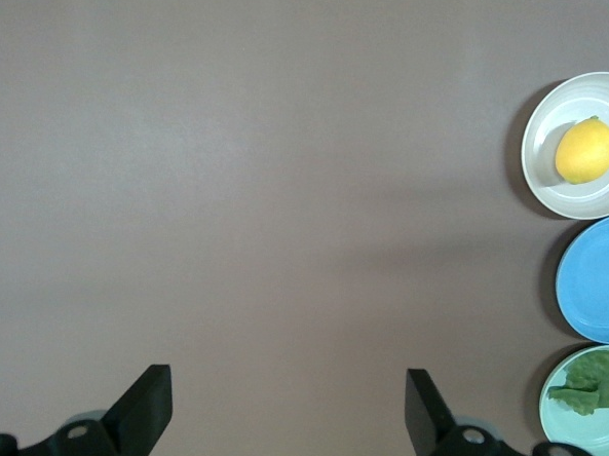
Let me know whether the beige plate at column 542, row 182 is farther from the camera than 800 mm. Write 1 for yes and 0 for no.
0
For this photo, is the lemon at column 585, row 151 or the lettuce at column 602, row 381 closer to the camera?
the lemon
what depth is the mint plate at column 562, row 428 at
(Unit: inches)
23.7 in
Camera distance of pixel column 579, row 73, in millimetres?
541 mm
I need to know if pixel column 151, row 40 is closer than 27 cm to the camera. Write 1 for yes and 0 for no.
0
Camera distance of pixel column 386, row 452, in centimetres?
62.2 cm
